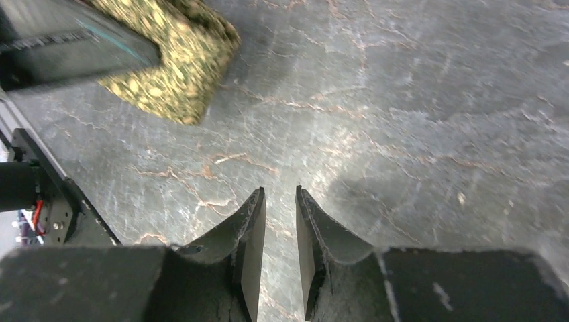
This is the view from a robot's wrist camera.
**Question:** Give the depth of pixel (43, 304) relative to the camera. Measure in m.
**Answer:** Maybe 0.030 m.

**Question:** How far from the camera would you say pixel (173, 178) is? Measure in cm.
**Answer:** Approximately 26.2 cm.

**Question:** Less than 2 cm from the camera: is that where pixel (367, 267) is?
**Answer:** Nope.

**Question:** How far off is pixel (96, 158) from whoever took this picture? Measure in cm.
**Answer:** About 32.9 cm from the camera.

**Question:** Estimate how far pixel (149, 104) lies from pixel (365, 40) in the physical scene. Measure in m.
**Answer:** Around 0.142 m.

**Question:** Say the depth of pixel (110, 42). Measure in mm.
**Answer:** That's 163 mm.

